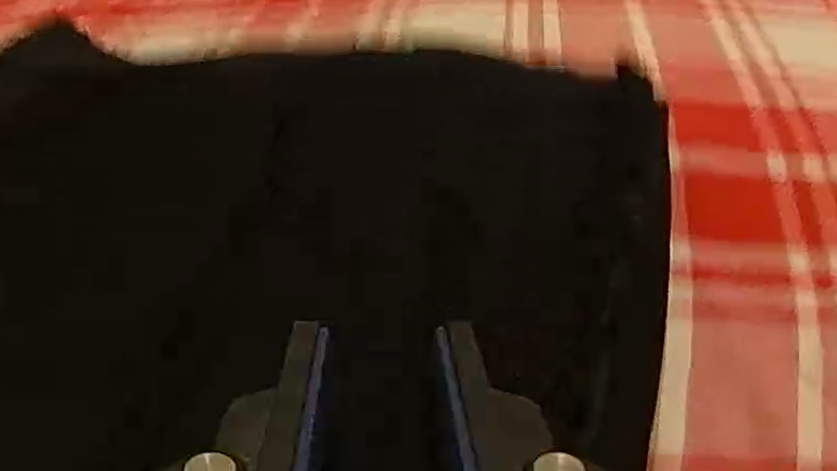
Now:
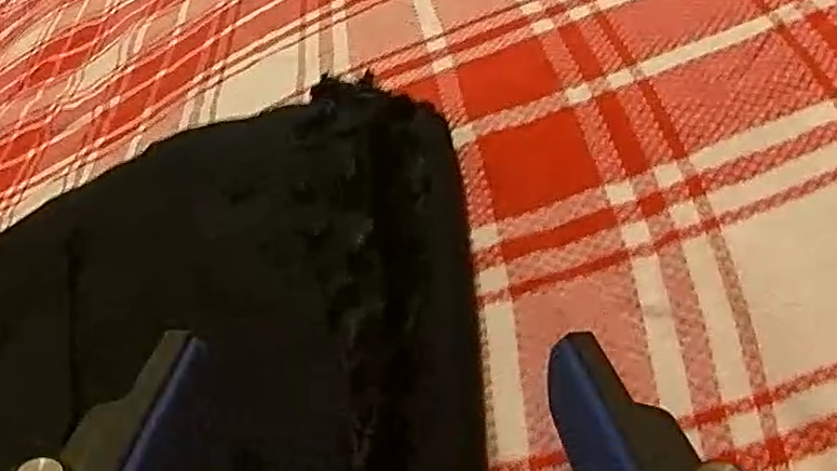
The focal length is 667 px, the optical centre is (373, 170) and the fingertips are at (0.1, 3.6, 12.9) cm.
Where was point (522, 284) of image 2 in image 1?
[704, 307]
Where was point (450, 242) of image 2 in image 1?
[664, 245]
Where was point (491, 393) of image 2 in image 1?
[662, 391]
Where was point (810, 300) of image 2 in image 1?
out of view
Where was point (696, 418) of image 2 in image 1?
out of view
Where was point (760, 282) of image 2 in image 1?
out of view
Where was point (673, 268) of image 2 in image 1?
[829, 341]
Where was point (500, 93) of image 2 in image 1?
[708, 134]
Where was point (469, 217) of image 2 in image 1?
[671, 231]
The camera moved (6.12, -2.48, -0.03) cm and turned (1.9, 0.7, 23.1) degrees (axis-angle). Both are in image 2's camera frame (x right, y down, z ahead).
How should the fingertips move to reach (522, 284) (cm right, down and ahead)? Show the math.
Same point in image 1: (704, 307)
Lens distortion: too large to triangulate
Depth by eye ≈ 16.9 cm
Right of the camera ≈ 3.9 cm
Down from the camera ≈ 3.0 cm
From the fingertips = (right, down, depth) - fingertips = (3.9, 3.0, 16.9) - (0.1, 3.6, 12.9) = (3.8, -0.6, 4.0) cm
Between the fingers? no
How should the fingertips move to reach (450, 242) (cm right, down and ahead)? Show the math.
Same point in image 1: (664, 245)
Lens distortion: too large to triangulate
Depth by eye ≈ 17.4 cm
Right of the camera = (x - centre x) * depth / focal length = (450 - 373) * 17.4 / 667 = 2.0 cm
Down from the camera = (y - centre y) * depth / focal length = (242 - 170) * 17.4 / 667 = 1.9 cm
From the fingertips = (right, down, depth) - fingertips = (2.0, 1.9, 17.4) - (0.1, 3.6, 12.9) = (1.9, -1.7, 4.5) cm
Between the fingers? no
